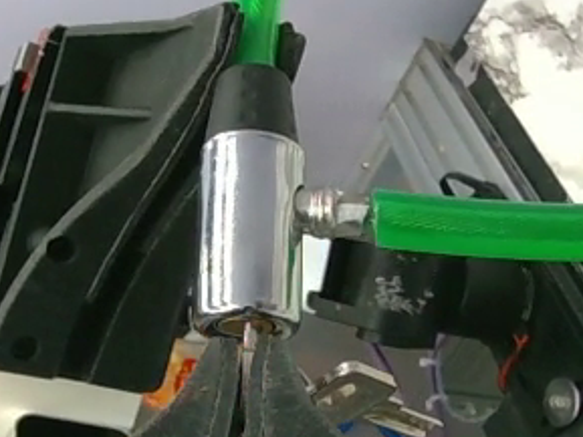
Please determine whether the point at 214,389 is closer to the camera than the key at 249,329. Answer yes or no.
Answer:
yes
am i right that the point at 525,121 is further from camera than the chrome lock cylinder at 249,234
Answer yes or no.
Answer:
yes
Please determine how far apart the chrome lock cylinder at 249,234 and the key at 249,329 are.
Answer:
Somewhere around 19 mm.
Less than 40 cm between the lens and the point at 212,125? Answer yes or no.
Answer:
yes
